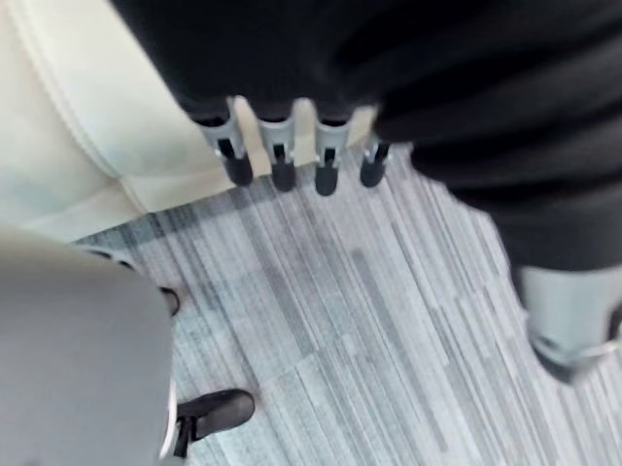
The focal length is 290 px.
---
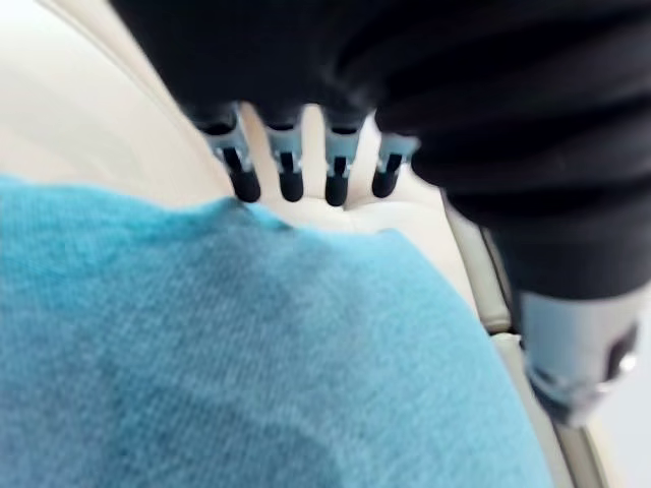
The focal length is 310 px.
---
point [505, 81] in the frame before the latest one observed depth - 8 cm.
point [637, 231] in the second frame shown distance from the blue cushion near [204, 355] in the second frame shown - 7 cm.
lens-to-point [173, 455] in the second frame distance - 5 cm.
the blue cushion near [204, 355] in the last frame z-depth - 6 cm.
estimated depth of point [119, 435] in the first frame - 15 cm.
